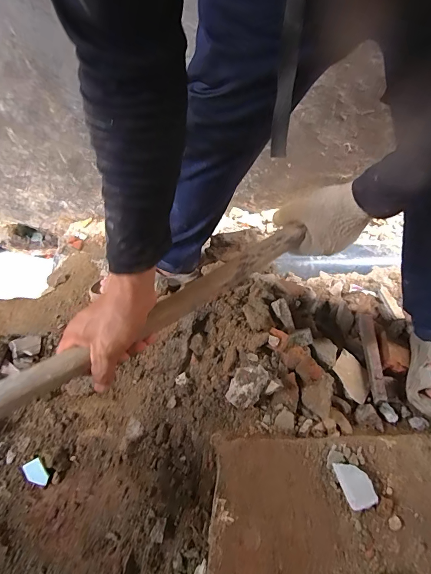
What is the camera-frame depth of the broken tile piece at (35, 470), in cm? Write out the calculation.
Opposite edges: (29, 461), (44, 487)
Real span across the line of sight ~ 6.0 cm
Apparent span = sqrt((44 - 29)**2 + (487 - 461)**2) = 30 px
Focal length ~ 350 px
Depth = focal length * real span / apparent span = 350 * 6.0 / 30 = 70.0 cm
